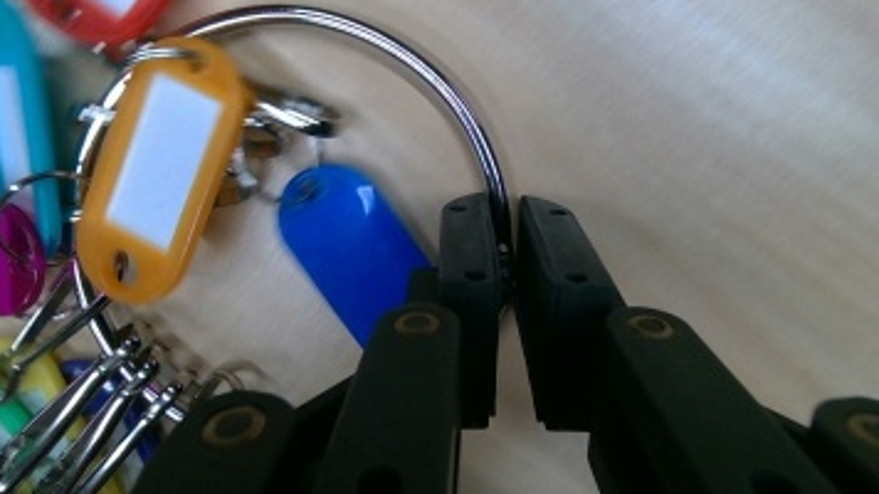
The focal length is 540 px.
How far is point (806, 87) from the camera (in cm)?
10.6
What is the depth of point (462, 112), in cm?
10.4
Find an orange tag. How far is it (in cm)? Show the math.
Location: (174, 134)
Edges: (101, 147), (215, 193)
Span in pixels = sqrt((215 - 101)**2 + (193 - 147)**2) = 123 px
True span ~ 2.1 cm
Distance from the camera = focal length * true span / span in pixels = 540 * 2.1 / 123 = 9.2 cm
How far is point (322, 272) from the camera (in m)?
0.106
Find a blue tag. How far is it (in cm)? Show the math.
Location: (344, 233)
Edges: (308, 276), (395, 213)
Span in pixels = sqrt((395 - 308)**2 + (276 - 213)**2) = 107 px
True span ~ 2.1 cm
Distance from the camera = focal length * true span / span in pixels = 540 * 2.1 / 107 = 10.6 cm
